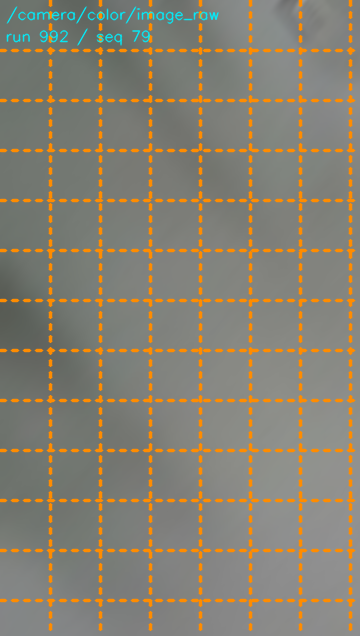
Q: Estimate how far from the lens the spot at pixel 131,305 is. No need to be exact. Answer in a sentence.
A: I'd estimate 0.17 m.
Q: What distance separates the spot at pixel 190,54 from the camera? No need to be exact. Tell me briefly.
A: 0.16 m or so.
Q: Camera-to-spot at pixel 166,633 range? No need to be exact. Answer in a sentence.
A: I'd estimate 0.17 m.
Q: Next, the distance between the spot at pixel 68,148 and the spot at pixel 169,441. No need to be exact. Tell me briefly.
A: Looks like 0.07 m.
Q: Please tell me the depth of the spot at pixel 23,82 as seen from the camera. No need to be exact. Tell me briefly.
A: Roughly 0.16 m from the viewpoint.
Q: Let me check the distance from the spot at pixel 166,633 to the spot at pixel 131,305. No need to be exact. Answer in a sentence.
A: It comes to 0.07 m.
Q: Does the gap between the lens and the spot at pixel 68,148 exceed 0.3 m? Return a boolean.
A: false
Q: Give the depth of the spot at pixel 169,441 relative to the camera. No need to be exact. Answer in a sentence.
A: The depth is 0.17 m.
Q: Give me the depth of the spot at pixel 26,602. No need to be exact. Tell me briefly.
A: 0.17 m.
